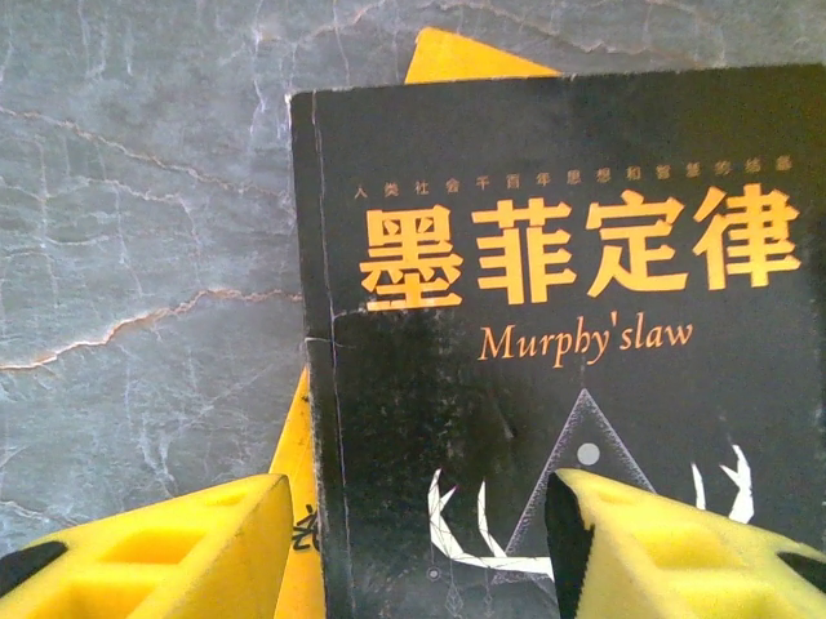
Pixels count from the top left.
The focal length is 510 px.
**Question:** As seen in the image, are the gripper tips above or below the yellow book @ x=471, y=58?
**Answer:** Below

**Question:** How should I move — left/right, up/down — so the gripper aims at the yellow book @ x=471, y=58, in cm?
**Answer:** Right: 1.7 cm / up: 7.4 cm

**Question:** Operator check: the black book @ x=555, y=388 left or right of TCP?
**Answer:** Right

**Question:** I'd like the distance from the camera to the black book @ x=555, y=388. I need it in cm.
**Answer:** About 12.6 cm

